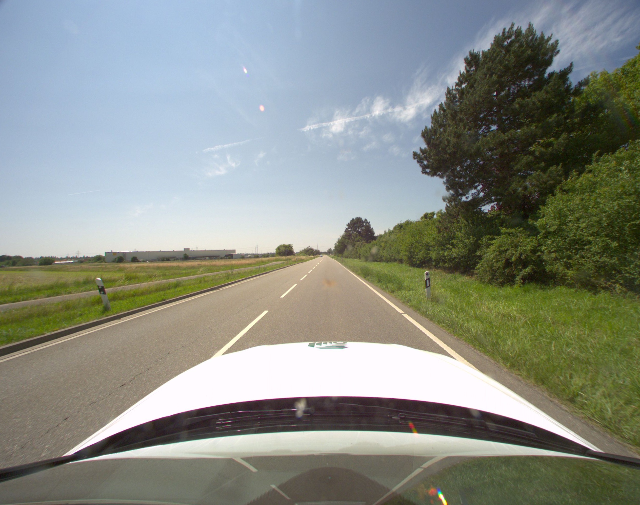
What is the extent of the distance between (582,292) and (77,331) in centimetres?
1272

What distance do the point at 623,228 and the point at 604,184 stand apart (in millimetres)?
1508

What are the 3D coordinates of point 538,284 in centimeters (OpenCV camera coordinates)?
(696, 108, 778)

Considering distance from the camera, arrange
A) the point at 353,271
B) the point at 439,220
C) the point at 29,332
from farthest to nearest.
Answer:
the point at 353,271
the point at 439,220
the point at 29,332

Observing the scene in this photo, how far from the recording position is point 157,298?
9.21 m

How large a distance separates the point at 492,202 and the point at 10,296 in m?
22.6

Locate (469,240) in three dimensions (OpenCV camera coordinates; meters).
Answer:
(6.69, -0.47, 11.07)

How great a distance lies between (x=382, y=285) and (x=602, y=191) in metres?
6.97

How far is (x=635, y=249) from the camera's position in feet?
18.6

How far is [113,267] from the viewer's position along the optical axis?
48793mm

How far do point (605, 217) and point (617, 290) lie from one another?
6.27 feet

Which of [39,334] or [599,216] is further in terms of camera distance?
[599,216]

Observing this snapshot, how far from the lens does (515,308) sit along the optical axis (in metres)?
5.63

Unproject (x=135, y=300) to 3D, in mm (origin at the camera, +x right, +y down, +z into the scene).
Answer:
(-6757, 1744, 8576)

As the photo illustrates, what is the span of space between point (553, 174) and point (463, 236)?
442 cm

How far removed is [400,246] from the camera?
66.3 feet

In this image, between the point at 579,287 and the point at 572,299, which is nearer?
the point at 572,299

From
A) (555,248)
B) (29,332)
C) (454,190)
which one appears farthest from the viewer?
(454,190)

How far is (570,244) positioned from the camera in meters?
7.75

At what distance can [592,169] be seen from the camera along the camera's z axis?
8246 millimetres

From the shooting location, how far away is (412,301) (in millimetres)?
6874

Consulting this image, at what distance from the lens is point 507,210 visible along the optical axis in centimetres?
1619

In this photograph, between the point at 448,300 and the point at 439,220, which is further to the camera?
the point at 439,220
